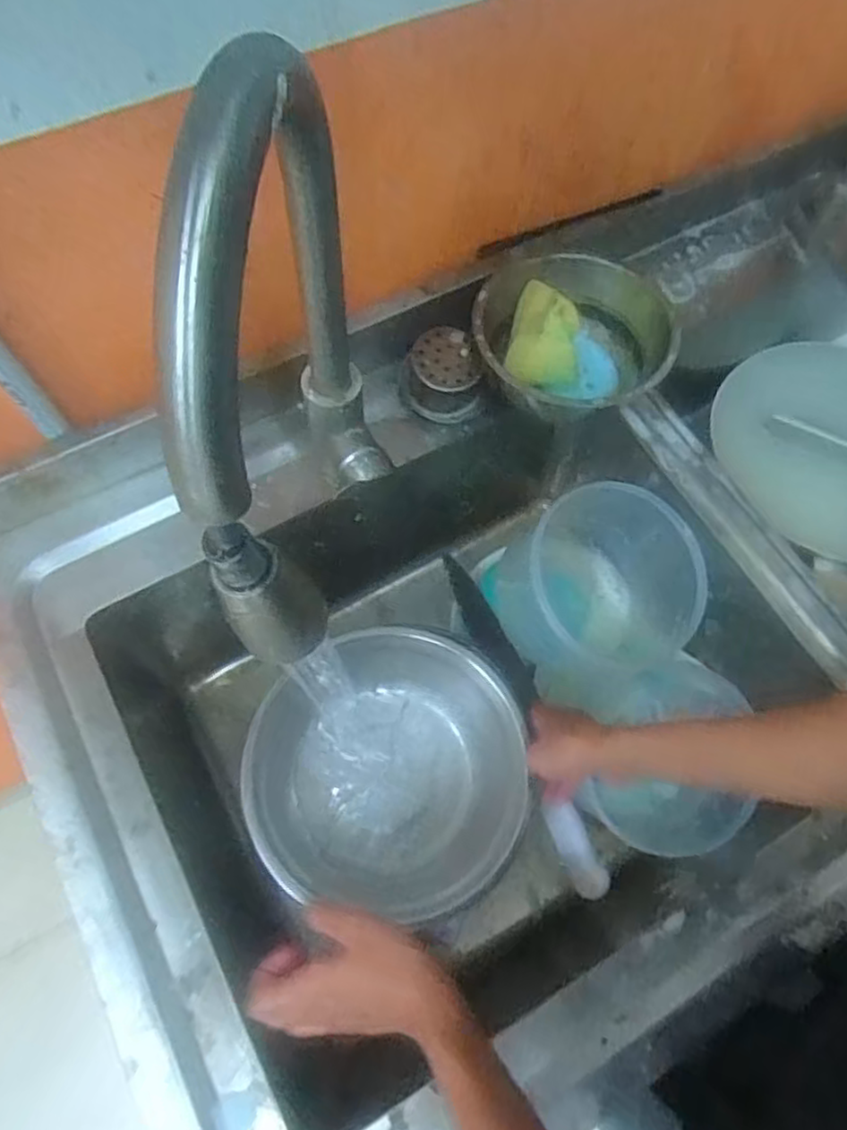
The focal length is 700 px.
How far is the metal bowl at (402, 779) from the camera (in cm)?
60.1
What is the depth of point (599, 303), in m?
0.595
